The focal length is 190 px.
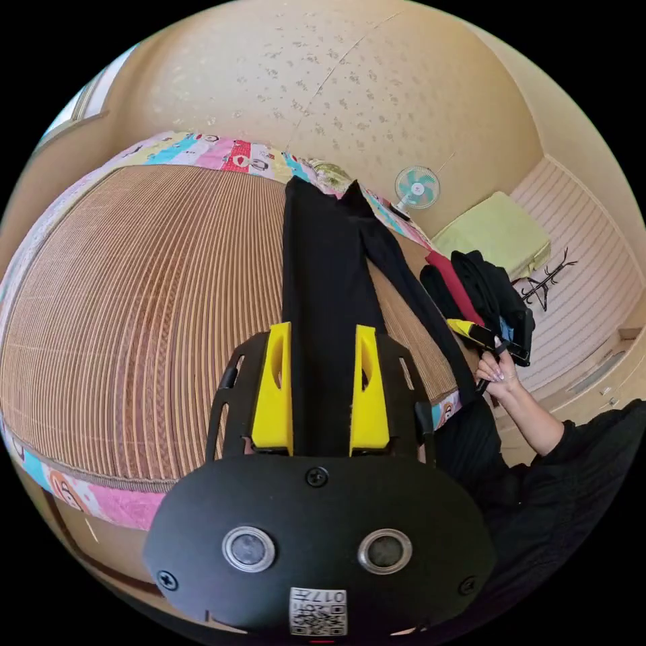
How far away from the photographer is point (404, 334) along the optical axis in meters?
0.422

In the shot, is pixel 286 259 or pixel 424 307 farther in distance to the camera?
pixel 424 307

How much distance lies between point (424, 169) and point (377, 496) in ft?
5.834

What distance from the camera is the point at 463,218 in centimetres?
178.1

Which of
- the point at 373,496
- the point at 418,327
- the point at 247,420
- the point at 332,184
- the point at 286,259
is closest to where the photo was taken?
the point at 373,496

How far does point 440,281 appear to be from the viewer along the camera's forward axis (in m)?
0.627

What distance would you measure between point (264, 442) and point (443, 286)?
2.459 ft

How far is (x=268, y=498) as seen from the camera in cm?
4.0

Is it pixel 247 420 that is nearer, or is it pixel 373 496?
pixel 373 496

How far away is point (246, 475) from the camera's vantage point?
0.147ft

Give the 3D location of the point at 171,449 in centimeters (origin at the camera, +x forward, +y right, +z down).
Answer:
(12.9, -15.2, 11.7)

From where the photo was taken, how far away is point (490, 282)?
0.518 meters

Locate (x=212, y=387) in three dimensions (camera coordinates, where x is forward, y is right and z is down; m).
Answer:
(0.183, -0.124, 0.063)

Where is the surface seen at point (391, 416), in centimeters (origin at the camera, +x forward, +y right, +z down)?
(7.0, 2.6, 3.4)

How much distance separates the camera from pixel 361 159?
1.125m

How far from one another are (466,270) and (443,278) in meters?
0.107

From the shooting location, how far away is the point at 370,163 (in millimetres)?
1168

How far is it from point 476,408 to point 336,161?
1709mm

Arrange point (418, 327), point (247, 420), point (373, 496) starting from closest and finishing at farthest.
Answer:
1. point (373, 496)
2. point (247, 420)
3. point (418, 327)

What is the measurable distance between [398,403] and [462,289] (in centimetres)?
69.6

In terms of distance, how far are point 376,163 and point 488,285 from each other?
4.521 feet

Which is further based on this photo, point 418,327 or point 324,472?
point 418,327

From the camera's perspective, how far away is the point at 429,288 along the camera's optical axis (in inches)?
25.88
